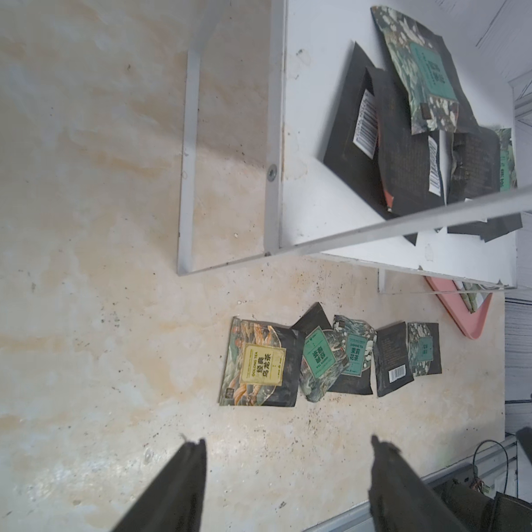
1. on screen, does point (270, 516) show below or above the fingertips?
below
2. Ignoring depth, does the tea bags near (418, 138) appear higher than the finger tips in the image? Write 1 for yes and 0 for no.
1
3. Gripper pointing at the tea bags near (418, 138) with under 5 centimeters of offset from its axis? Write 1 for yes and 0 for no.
0
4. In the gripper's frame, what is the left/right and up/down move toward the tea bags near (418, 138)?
8.9 centimeters to the right and 7.9 centimeters up
